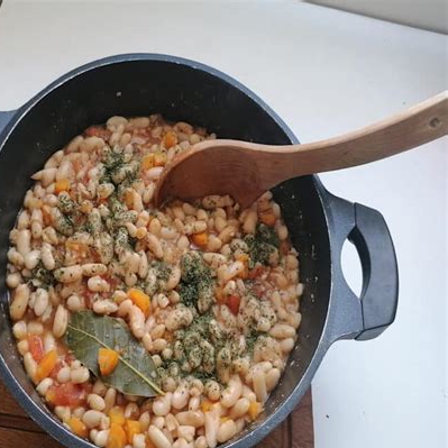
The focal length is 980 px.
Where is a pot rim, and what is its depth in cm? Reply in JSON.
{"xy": [23, 393], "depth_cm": 54.4}
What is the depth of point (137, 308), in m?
0.624
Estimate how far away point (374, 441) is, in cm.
66.0
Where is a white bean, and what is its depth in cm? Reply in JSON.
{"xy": [211, 427], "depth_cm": 59.4}
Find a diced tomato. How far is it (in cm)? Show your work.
Position in the image: (69, 394)
Edges: (51, 394), (85, 395)
Apparent span = √((85 − 51)² + (395 − 394)²) = 34 px
True span ≈ 2.2 cm
Depth = focal length × true span ÷ apparent span = 980 × 2.2 ÷ 34 = 63.4 cm
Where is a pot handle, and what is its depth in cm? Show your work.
Position in the image: (373, 268)
Edges: (358, 203), (366, 339)
Apparent span = √((366 − 358)² + (339 − 203)²) = 136 px
True span ≈ 8.2 cm
Depth = focal length × true span ÷ apparent span = 980 × 8.2 ÷ 136 = 59.1 cm
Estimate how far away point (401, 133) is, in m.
0.545
